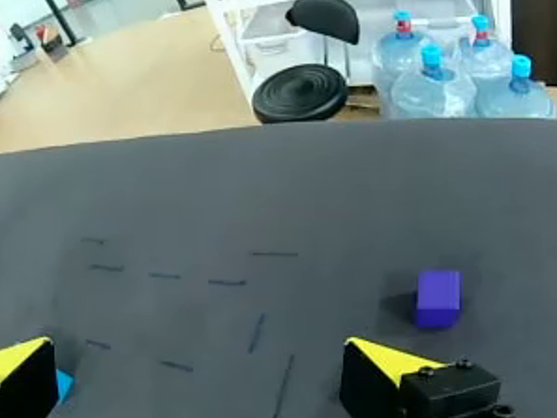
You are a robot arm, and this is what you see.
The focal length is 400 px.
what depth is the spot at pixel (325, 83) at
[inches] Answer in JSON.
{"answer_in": 47}

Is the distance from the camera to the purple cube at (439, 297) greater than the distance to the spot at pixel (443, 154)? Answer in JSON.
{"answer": false}

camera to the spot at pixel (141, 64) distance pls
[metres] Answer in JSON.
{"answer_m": 2.67}

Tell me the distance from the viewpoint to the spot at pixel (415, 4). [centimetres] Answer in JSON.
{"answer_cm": 138}

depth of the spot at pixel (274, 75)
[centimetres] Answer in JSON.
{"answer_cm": 129}

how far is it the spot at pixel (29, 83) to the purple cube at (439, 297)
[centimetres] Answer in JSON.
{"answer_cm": 441}

